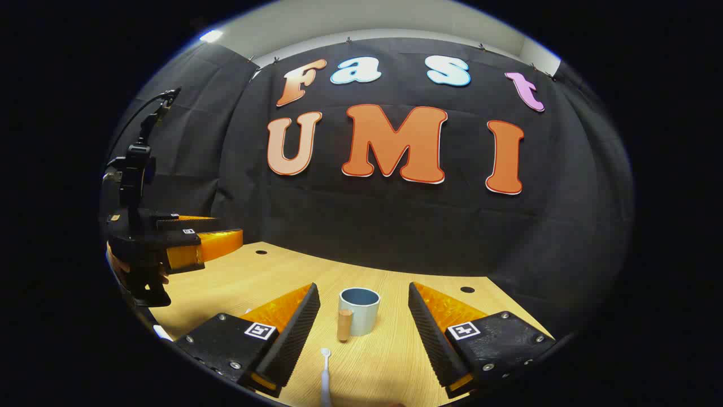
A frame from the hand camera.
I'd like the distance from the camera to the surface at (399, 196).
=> Depth: 627 mm.
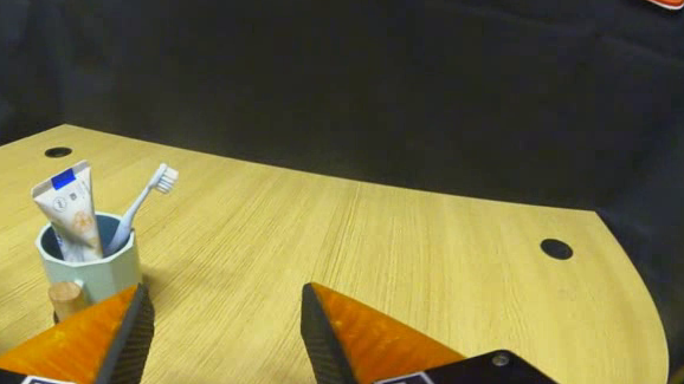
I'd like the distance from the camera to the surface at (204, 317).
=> Depth: 316 mm.
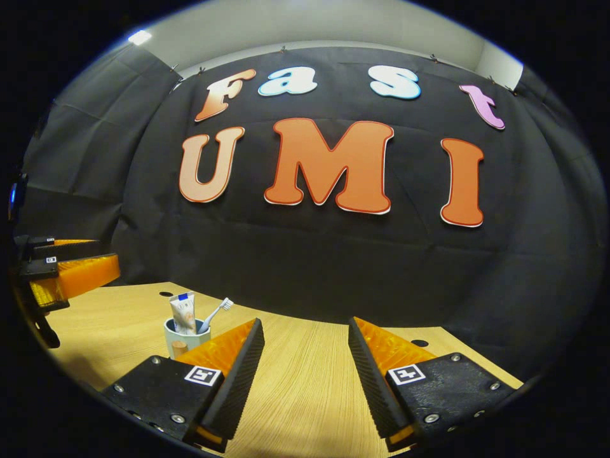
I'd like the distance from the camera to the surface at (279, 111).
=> Depth: 565 mm.
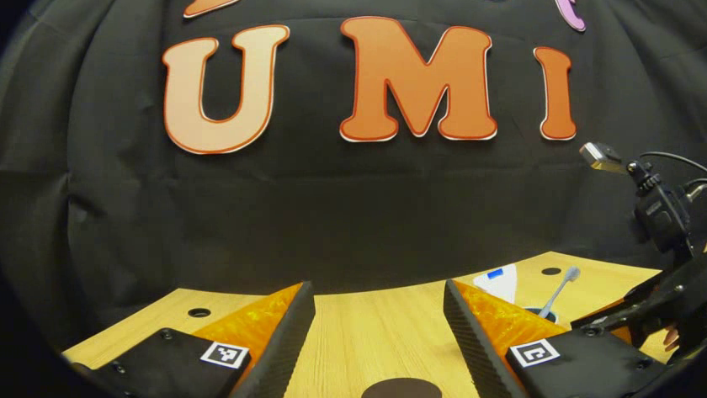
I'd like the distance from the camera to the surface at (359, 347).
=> Depth: 404 mm.
